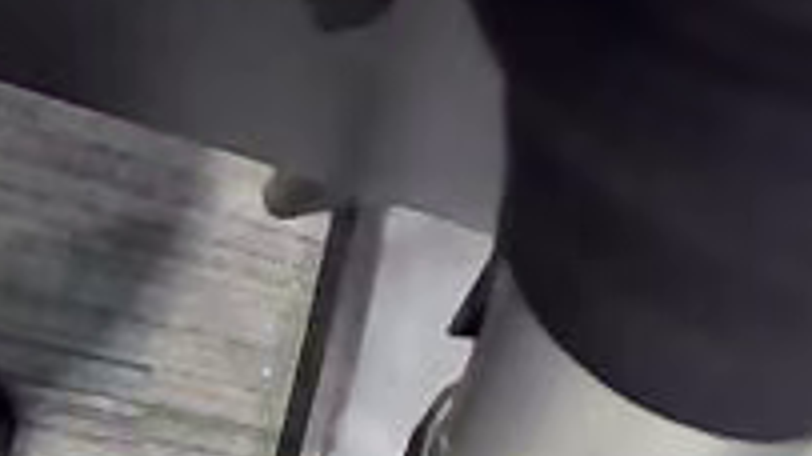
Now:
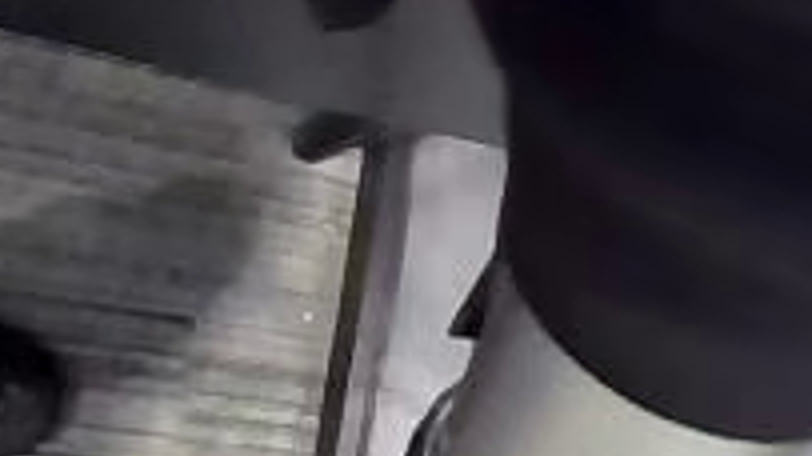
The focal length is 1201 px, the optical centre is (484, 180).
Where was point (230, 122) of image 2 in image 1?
[202, 173]
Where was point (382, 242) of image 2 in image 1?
[345, 304]
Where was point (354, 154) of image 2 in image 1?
[323, 215]
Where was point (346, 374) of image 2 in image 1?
[301, 433]
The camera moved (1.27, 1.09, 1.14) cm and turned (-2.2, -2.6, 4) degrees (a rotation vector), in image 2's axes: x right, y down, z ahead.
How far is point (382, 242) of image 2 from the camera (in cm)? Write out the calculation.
In image 1: (345, 304)
Lens distortion: small
Without the rotation = (345, 304) rotated by (2.2, 2.6, -4) degrees = (408, 265)
Shift in x = 408 − 382 = 26 px
Pixels from centre = 408 − 484 = -76 px
Depth = (focal length × move right − pixels from centre × move ahead) / shift = (1201 × 1.27 − (-76) × 1.14) / 26 = (1525.27 − (-86.64)) / 26 = 1611.91 / 26 = 62.0 cm
